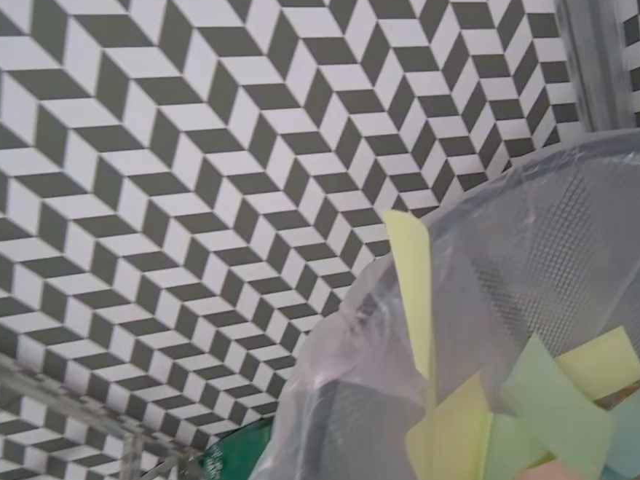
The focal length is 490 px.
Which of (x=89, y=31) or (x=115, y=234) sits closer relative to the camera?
(x=89, y=31)

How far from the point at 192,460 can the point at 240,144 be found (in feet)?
1.073

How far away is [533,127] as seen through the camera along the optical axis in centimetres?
40.1

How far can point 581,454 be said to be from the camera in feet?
0.764

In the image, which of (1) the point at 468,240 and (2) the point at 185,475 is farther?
(2) the point at 185,475

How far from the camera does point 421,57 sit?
1.172 feet

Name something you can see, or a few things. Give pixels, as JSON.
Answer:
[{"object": "pale yellow sticky note", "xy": [408, 288]}]

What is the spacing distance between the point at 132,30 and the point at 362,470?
26.9cm

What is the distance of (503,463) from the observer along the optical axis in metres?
0.236

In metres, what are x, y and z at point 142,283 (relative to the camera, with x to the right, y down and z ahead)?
(-0.140, 0.035, 0.417)

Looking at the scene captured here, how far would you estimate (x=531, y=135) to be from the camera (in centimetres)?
40.5

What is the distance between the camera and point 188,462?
51.5 cm

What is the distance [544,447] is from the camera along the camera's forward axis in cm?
23.8

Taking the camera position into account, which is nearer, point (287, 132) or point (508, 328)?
point (508, 328)

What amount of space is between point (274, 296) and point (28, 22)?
0.251 meters

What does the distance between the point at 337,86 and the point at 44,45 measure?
0.177 meters

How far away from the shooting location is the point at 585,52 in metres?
0.369

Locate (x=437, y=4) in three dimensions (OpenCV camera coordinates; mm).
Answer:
(83, -150, 339)
